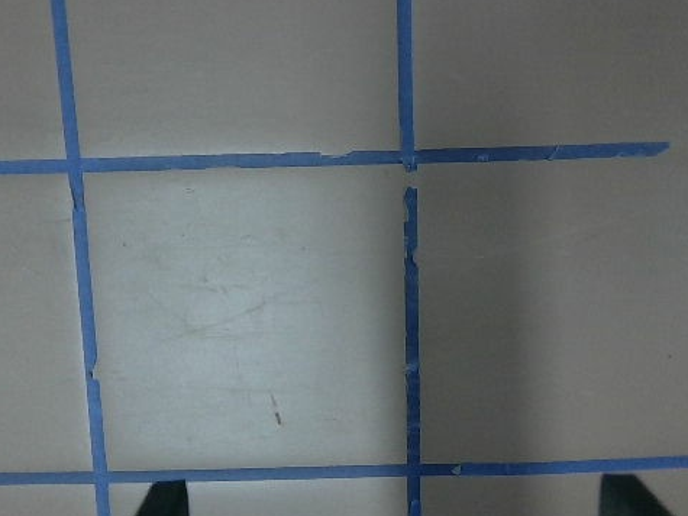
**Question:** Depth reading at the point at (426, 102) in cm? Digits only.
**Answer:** 47.4

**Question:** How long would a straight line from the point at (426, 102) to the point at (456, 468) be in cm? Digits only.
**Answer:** 27.8

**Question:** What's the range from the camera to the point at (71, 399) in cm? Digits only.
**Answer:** 50.9

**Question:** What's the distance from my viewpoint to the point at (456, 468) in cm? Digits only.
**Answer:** 52.0

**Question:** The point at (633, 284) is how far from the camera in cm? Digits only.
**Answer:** 49.7

